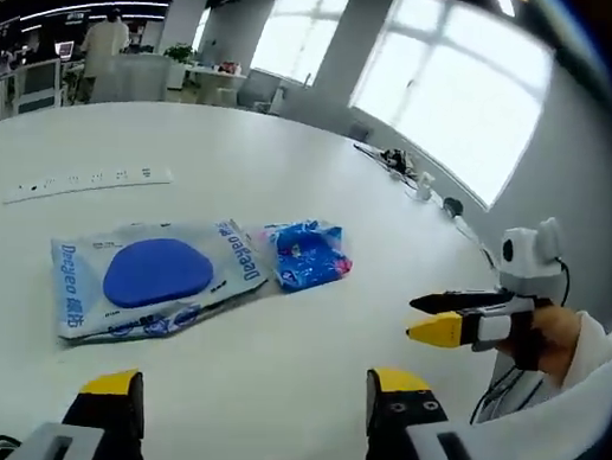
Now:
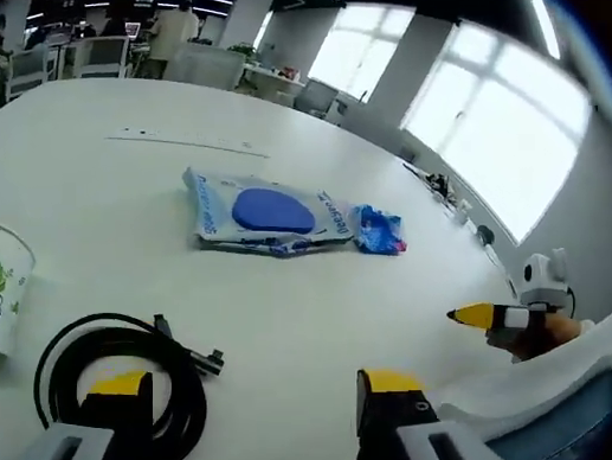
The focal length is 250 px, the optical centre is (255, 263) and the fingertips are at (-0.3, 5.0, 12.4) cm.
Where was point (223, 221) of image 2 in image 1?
[92, 303]
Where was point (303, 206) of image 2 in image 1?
[198, 252]
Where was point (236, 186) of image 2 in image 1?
[114, 245]
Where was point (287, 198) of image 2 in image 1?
[176, 246]
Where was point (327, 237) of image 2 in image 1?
[224, 295]
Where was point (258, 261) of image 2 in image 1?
[136, 348]
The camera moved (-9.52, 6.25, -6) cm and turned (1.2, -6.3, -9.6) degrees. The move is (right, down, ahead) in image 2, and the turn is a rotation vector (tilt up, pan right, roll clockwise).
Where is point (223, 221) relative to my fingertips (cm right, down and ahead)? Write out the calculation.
In image 1: (92, 303)
Lens distortion: too large to triangulate
Depth by eye ~ 26.3 cm
Right of the camera = (x - centre x) * depth / focal length = (223 - 255) * 26.3 / 250 = -3.4 cm
Down from the camera = (y - centre y) * depth / focal length = (221 - 263) * 26.3 / 250 = -4.4 cm
From the fingertips = (right, down, depth) - fingertips = (-3.4, -4.4, 26.3) - (-0.3, 5.0, 12.4) = (-3.1, -9.4, 13.9) cm
Between the fingers? no
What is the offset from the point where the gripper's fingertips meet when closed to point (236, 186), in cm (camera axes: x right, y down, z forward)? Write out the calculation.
In image 1: (114, 245)
Lens distortion: too large to triangulate
Depth by eye ~ 30.4 cm
Right of the camera ~ -2.4 cm
Down from the camera ~ -9.7 cm
From the fingertips = (right, down, depth) - fingertips = (-2.4, -9.7, 30.4) - (-0.3, 5.0, 12.4) = (-2.1, -14.7, 18.0) cm
Between the fingers? no
